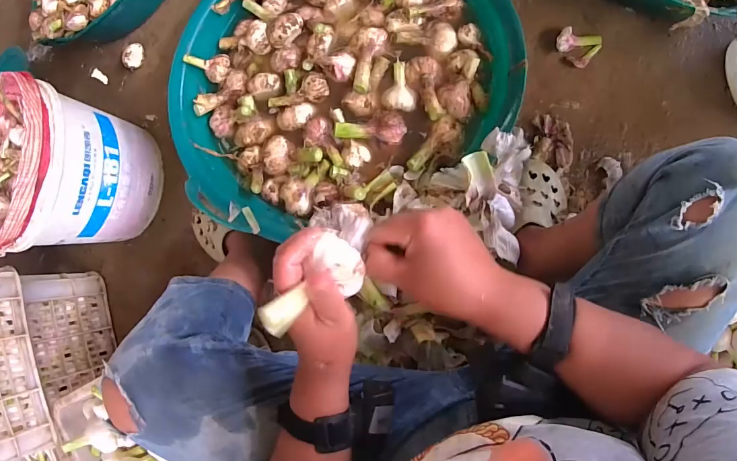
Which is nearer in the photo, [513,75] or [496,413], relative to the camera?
[496,413]

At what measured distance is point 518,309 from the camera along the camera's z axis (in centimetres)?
28.3

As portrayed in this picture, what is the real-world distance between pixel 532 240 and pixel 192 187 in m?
0.492

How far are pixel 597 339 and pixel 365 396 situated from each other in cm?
20.9

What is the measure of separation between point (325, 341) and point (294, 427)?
3.77 inches

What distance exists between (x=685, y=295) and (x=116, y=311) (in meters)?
1.054

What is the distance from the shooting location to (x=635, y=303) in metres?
0.326

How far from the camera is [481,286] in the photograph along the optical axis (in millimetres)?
289

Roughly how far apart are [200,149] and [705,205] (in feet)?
2.163

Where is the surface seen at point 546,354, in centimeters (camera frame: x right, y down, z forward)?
(13.4, 9.5, 28.2)

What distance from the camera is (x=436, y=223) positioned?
0.295 metres

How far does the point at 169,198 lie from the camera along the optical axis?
78.6 cm

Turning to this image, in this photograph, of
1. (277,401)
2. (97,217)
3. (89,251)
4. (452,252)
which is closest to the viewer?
(452,252)

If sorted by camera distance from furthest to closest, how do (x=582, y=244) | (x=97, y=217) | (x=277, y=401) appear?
(x=97, y=217) > (x=582, y=244) > (x=277, y=401)

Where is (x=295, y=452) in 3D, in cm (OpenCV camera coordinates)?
(-6.4, 20.0, 32.8)

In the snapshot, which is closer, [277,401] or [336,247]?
[336,247]

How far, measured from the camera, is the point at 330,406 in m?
0.328

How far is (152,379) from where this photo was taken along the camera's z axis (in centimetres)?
34.4

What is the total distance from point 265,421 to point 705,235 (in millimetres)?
440

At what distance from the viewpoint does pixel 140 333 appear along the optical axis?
0.402 meters

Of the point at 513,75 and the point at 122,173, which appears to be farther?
the point at 122,173

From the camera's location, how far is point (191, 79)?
0.619 meters

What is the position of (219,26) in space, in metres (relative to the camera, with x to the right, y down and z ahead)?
(-0.259, -0.350, 0.620)
